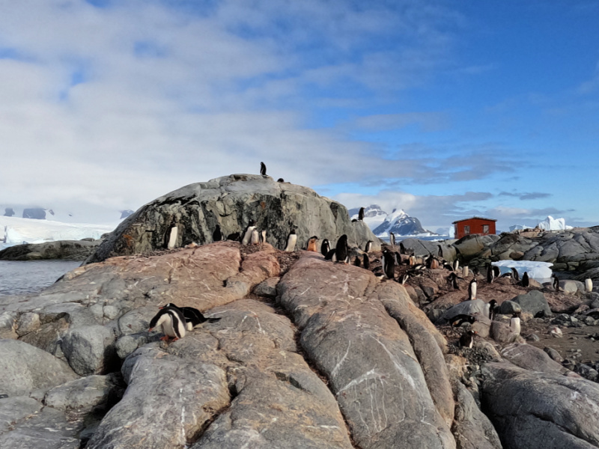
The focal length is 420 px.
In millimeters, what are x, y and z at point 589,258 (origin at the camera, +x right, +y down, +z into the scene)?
(25782, 3040, 37441)

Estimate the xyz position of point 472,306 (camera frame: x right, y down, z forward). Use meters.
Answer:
(5.62, 2.68, 13.75)

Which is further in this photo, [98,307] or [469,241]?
[469,241]

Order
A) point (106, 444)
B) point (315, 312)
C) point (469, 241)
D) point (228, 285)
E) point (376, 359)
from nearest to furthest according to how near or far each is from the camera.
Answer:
point (106, 444) → point (376, 359) → point (315, 312) → point (228, 285) → point (469, 241)

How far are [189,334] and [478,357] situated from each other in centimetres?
611

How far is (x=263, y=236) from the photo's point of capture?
620 inches

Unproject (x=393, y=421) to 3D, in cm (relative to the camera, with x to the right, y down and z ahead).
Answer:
(133, 280, 599)

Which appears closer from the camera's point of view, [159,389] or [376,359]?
[159,389]

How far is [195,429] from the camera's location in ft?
16.5

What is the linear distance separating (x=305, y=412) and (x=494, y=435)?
3.48m

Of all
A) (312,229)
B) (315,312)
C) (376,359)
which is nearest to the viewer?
(376,359)

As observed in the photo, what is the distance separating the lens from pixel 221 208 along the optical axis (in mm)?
18246

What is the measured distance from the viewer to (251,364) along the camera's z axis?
6.31 m

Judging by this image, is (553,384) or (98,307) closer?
(553,384)

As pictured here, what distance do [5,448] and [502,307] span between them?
15.4 meters

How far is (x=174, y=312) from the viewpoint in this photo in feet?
23.0

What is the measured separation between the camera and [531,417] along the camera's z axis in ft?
22.2

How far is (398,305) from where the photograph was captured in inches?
349

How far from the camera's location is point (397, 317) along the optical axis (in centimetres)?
836

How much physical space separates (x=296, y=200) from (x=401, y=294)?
32.3 feet

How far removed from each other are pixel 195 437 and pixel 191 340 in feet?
6.82

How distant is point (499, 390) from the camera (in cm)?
762

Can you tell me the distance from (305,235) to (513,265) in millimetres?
23091
